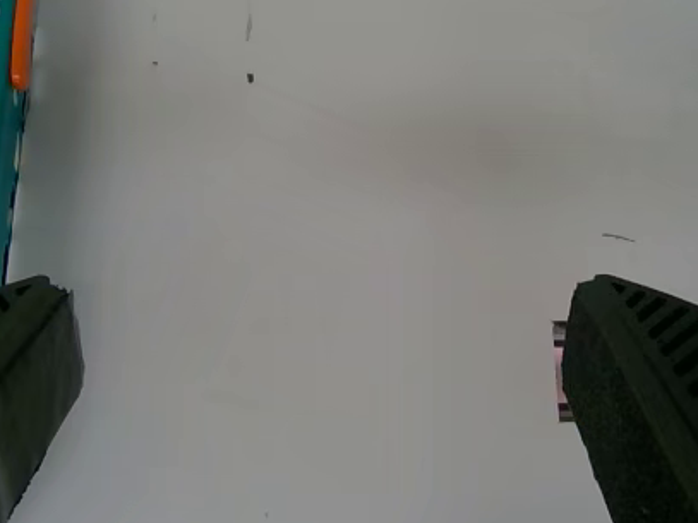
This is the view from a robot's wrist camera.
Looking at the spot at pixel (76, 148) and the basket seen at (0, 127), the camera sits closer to the basket seen at (0, 127).
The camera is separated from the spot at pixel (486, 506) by 38.2 cm.
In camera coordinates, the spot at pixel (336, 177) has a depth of 41.3 cm.
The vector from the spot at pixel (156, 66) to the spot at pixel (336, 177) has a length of 13.1 cm.
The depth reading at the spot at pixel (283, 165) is 40.9 cm.
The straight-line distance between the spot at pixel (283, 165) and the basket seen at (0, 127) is 15.4 cm.
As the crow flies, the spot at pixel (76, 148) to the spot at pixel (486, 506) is 31.4 cm.
